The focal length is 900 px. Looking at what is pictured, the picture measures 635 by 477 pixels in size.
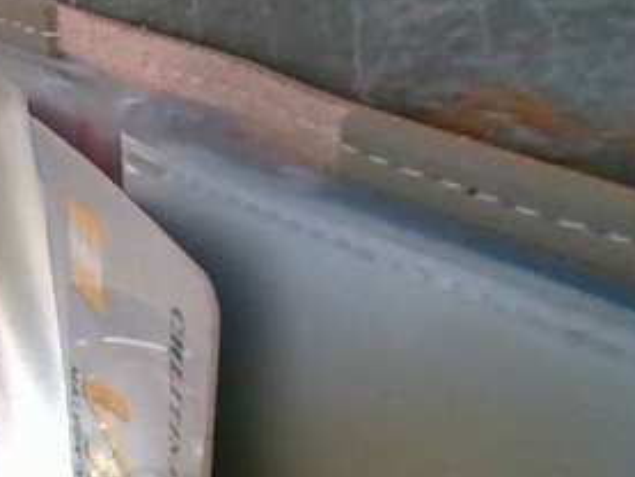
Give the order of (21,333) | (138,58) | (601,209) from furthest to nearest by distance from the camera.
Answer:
(21,333) → (138,58) → (601,209)

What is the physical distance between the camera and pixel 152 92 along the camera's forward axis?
88 millimetres

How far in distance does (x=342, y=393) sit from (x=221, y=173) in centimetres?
2.2

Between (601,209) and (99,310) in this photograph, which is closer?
(601,209)

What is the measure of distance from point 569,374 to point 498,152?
17 millimetres

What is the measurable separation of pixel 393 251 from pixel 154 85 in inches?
1.29

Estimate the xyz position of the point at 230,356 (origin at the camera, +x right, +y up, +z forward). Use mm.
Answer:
(-8, -11, 82)

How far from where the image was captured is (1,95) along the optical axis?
0.103 m

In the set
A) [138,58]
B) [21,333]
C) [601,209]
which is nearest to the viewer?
[601,209]

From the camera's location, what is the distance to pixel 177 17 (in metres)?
0.087

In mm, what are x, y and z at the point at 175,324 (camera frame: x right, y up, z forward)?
(-13, -8, 80)

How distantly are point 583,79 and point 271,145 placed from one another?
0.027 m

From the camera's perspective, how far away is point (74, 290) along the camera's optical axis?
0.095 metres

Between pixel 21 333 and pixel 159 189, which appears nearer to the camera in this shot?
pixel 159 189

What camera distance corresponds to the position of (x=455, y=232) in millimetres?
69

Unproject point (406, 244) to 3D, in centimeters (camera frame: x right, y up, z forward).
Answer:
(0.7, 0.0, 6.9)

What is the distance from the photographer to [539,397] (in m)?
0.066

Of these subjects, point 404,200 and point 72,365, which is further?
point 72,365

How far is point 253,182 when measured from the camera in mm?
77

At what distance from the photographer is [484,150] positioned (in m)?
0.069

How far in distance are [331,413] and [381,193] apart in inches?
0.76

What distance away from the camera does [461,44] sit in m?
0.069

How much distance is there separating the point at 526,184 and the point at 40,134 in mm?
55
